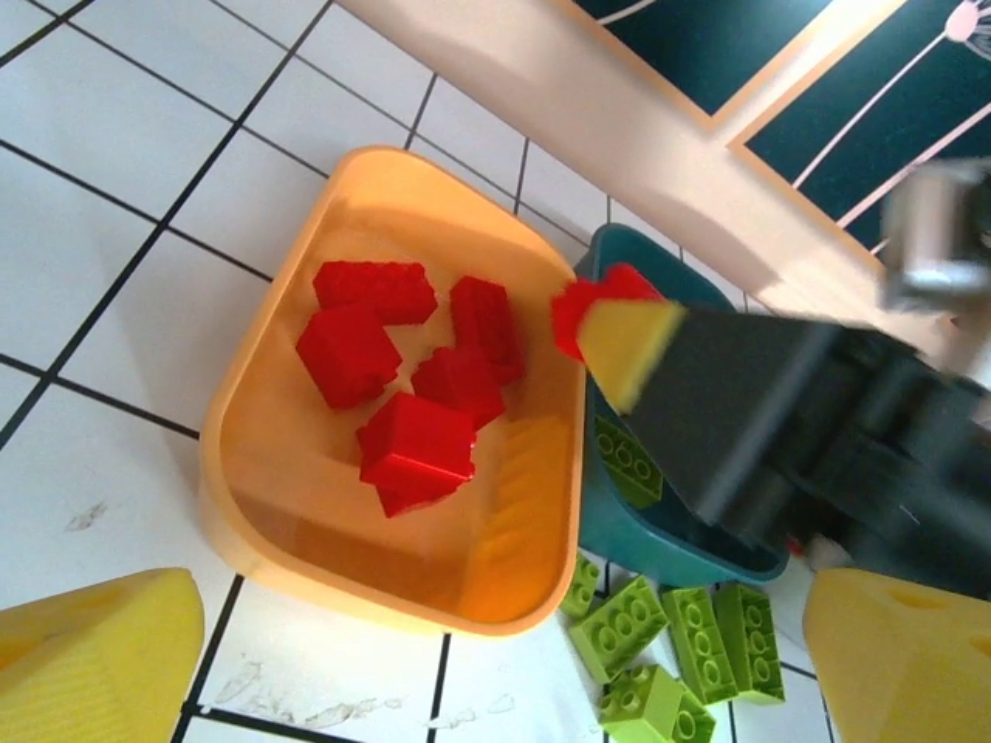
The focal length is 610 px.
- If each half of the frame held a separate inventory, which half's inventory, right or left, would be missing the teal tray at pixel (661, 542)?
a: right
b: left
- b
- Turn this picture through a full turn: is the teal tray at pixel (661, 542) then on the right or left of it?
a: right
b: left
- a
